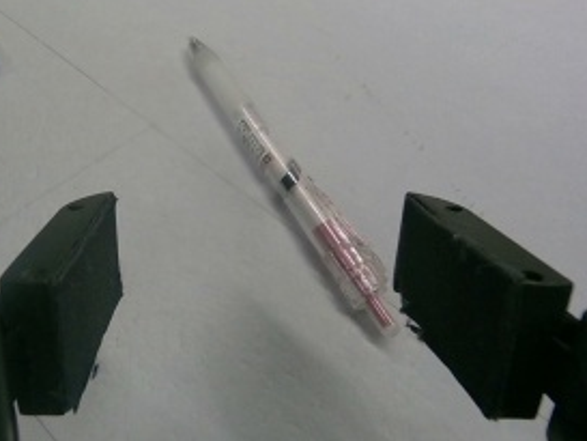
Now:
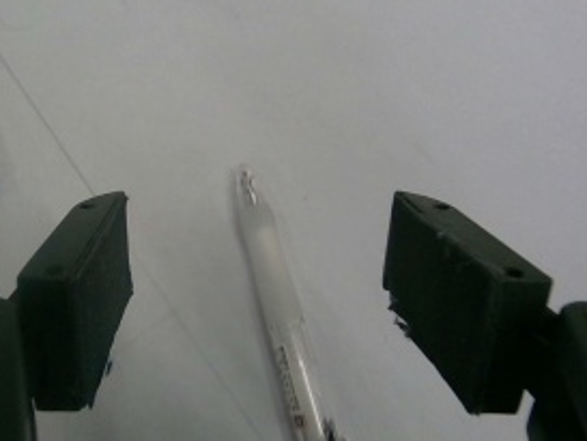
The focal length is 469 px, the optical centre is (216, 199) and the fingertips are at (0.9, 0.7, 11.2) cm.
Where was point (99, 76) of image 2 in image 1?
[73, 10]
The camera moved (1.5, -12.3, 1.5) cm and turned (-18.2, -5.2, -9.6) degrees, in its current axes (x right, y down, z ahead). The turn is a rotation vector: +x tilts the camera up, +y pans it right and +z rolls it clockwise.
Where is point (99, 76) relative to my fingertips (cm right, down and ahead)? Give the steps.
In image 1: (73, 10)
Lens distortion: small
Corrected for the turn = (73, 10) rotated by (18.2, 5.2, 9.6) degrees = (146, -213)
Shift in y = -213 − 76 = -289 px
Pixels from centre = -213 − 199 = -412 px
Depth = (focal length × move down − pixels from centre × move ahead) ÷ shift = (469 × (-12.3) − (-412) × 1.5) ÷ (-289) = (-5768.7 − (-618)) ÷ (-289) = -5150.7 ÷ (-289) = 17.8 cm
Right of the camera = (x − centre x) × depth ÷ focal length = (99 − 216) × 17.8 ÷ 469 = -4.4 cm
Down from the camera = (y − centre y) × depth ÷ focal length = (76 − 199) × 17.8 ÷ 469 = -4.7 cm
From the fingertips = (right, down, depth) − fingertips = (-4.4, -4.7, 17.8) − (0.9, 0.7, 11.2) = (-5.3, -5.4, 6.6) cm
Between the fingers? no
